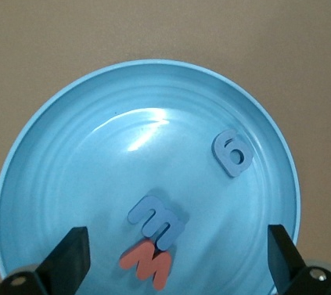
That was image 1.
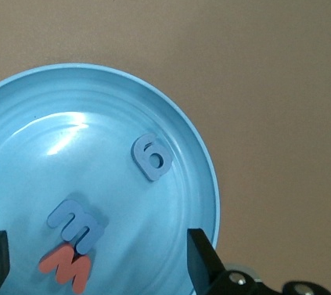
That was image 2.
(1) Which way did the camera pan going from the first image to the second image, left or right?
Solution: right
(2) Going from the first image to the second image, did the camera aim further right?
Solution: yes
